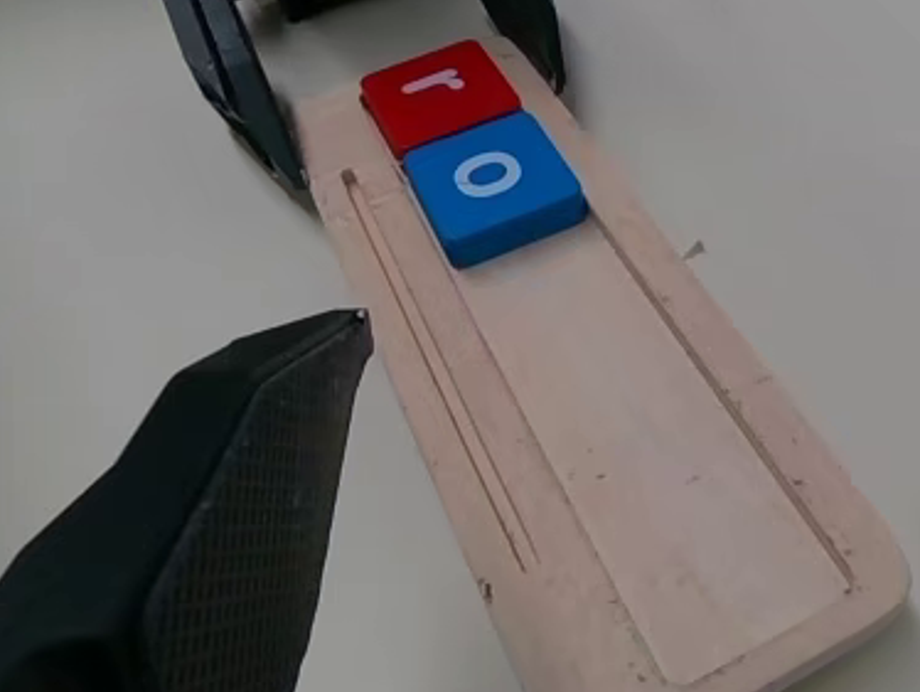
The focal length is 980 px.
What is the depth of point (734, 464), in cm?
17.0
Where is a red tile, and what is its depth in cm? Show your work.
Position in the image: (448, 89)
Edges: (374, 120), (497, 71)
Apparent size = sqrt((497 - 374)**2 + (120 - 71)**2) = 132 px
Real size ~ 3.2 cm
Distance = focal length * real size / apparent size = 980 * 3.2 / 132 = 23.8 cm
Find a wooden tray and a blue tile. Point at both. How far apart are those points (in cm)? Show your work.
Wooden tray: at (672, 550), depth ~ 16.0 cm
Blue tile: at (498, 188), depth ~ 20.8 cm
Offset across the image ~ 7.1 cm
Depth offset = 20.8 - 16.0 = 4.8 cm
Total distance = sqrt(offset across the image**2 + depth offset**2) = sqrt(7.1**2 + 4.8**2) = 8.6 cm
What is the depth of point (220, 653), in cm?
6.4
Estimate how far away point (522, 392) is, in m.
0.181
